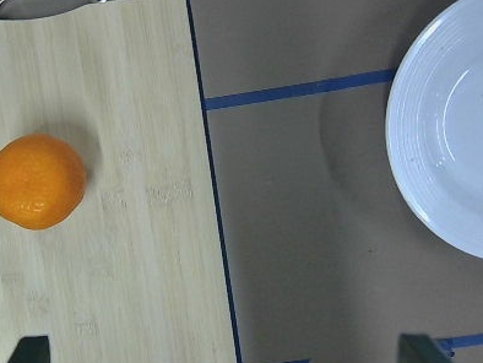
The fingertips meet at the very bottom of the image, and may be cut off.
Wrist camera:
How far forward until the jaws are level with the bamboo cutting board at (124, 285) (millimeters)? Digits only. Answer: 319
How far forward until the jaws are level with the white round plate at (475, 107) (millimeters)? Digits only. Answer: 321
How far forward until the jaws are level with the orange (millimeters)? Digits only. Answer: 253
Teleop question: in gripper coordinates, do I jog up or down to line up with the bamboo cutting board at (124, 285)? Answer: down
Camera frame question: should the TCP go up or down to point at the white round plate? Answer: up
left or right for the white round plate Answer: right
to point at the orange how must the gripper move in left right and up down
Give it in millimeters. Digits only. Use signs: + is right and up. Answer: (-114, 6)
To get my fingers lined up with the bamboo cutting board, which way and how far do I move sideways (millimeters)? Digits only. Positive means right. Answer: -58
